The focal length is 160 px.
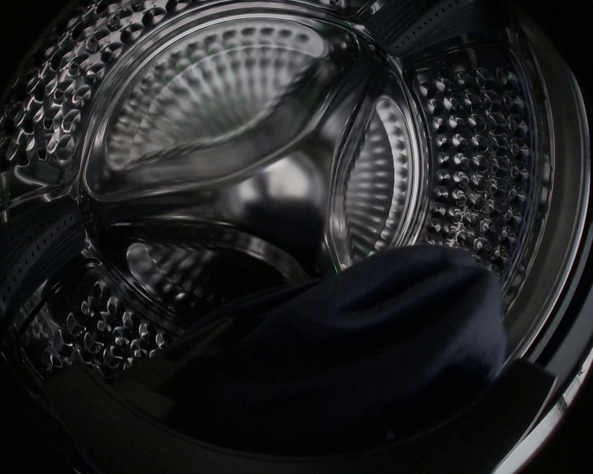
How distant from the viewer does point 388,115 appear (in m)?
0.183

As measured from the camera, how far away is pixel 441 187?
20.2 centimetres

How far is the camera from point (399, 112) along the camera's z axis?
0.183m

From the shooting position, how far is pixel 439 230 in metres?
0.215

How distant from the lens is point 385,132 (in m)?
0.188

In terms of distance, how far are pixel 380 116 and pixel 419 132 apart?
8.1 cm

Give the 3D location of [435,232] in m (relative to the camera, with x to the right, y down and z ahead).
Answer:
(0.238, -0.007, 0.221)

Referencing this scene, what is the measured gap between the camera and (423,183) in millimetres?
228

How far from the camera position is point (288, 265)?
170mm

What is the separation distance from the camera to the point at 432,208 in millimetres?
224

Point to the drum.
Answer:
(247, 123)

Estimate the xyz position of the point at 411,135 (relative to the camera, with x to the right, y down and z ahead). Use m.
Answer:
(0.191, -0.169, 0.203)
